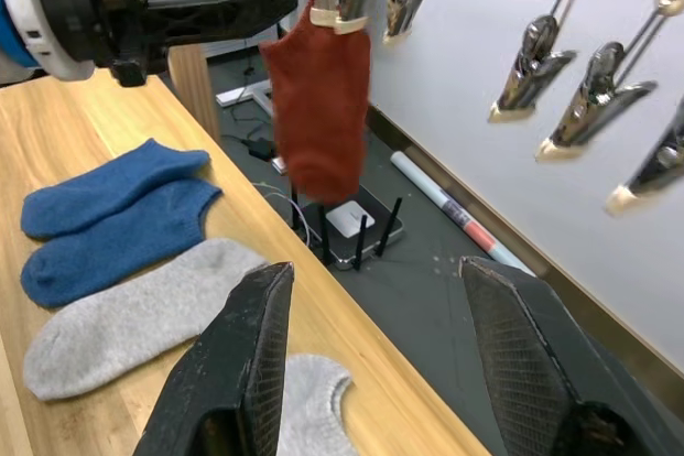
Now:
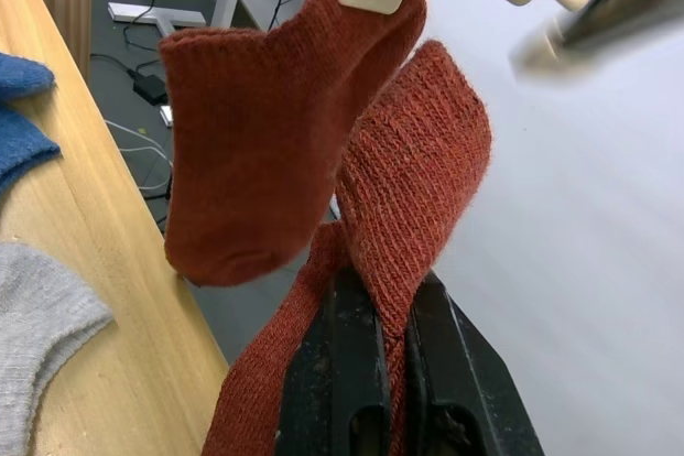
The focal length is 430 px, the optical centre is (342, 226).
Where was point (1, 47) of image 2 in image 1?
[181, 148]
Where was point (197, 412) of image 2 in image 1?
[321, 300]
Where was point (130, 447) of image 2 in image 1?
[291, 318]
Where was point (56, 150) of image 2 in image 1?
[220, 191]
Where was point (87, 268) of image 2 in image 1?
[251, 243]
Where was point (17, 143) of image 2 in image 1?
[202, 192]
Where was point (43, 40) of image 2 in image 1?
[197, 136]
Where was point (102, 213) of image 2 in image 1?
[251, 216]
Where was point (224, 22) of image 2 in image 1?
hidden
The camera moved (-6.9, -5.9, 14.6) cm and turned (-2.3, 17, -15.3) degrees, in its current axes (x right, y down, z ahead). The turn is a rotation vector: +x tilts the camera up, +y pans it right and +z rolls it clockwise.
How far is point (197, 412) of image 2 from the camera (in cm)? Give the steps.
Match in image 1: (321, 300)
Lens distortion: small
Corrected for the turn = (321, 300) rotated by (2.3, -17, 15.3) degrees = (171, 260)
Parallax in y = 260 - 412 = -152 px
Pixels from centre = 260 - 226 = 34 px
Depth = (focal length * move down - pixels from centre * move ahead) / parallax = (430 * (-5.9) - 34 * 14.6) / (-152) = (-2537 - 496.4) / (-152) = -3033.4 / (-152) = 20.0 cm
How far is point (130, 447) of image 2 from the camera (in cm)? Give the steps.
Match in image 1: (291, 318)
Lens distortion: small
Corrected for the turn = (291, 318) rotated by (2.3, -17, 15.3) degrees = (132, 272)
Parallax in y = 272 - 447 = -175 px
Pixels from centre = 272 - 226 = 46 px
Depth = (focal length * move down - pixels from centre * move ahead) / parallax = (430 * (-5.9) - 46 * 14.6) / (-175) = (-2537 - 671.6) / (-175) = -3208.6 / (-175) = 18.3 cm
